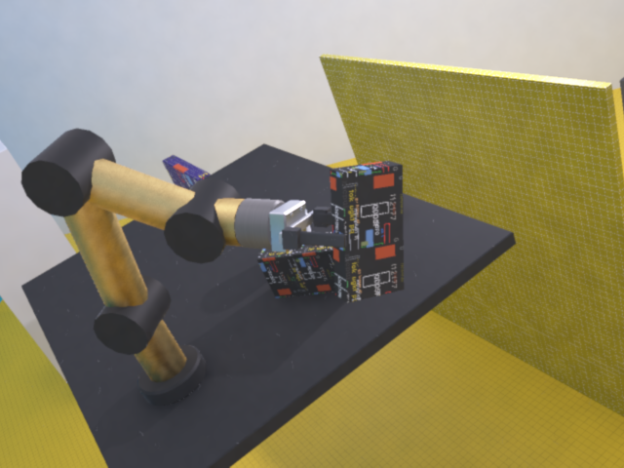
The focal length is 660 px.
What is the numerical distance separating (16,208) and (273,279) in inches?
58.98

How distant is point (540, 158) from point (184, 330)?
87.3 cm

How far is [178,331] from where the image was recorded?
134.4 cm

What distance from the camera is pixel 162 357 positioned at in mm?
1140

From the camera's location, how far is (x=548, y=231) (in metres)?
1.606

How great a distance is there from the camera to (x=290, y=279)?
1.275 m

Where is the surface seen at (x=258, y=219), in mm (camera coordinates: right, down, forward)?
(-76, -20, 950)

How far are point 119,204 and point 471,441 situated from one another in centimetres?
135.0

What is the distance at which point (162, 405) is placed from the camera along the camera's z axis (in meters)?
1.158

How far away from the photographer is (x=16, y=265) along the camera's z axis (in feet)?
8.072

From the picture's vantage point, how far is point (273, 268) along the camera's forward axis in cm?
127.1

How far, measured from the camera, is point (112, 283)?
3.448 ft

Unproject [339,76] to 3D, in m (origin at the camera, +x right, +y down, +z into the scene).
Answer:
(0.086, -0.490, 2.046)

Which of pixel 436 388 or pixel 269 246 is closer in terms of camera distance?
pixel 269 246

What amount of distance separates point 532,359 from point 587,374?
0.728 feet

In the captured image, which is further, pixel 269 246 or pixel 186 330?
pixel 186 330

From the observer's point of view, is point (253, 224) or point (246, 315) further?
point (246, 315)
